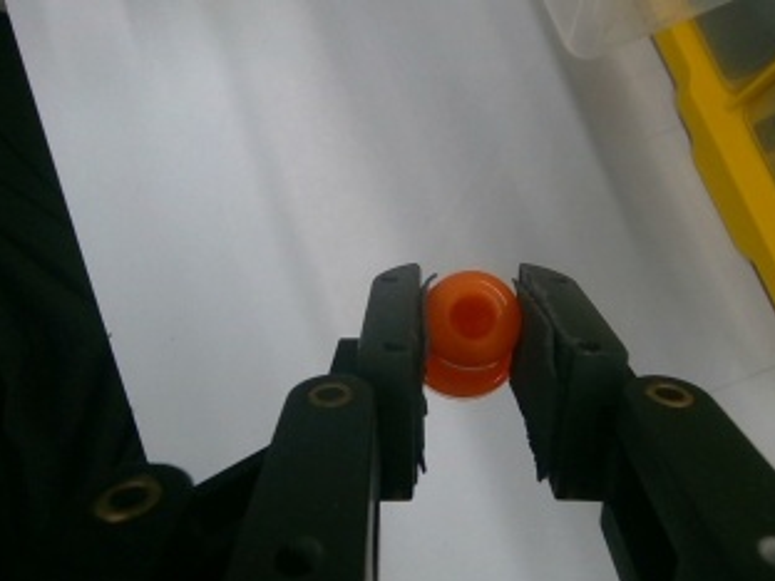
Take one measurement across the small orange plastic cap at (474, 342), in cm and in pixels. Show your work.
Physical span ≈ 2.4 cm
Edge pixels: (474, 271), (474, 396)
Apparent span = 396 − 271 = 125 px
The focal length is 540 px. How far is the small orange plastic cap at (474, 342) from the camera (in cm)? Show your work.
Depth = focal length × physical span ÷ apparent span = 540 × 2.4 ÷ 125 = 10.4 cm
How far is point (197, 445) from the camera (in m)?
0.249
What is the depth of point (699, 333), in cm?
25.0
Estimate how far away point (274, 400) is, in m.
0.251
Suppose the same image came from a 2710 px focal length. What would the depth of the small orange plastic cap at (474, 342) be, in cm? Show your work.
Depth = focal length × physical span ÷ apparent span = 2710 × 2.4 ÷ 125 = 52.0 cm
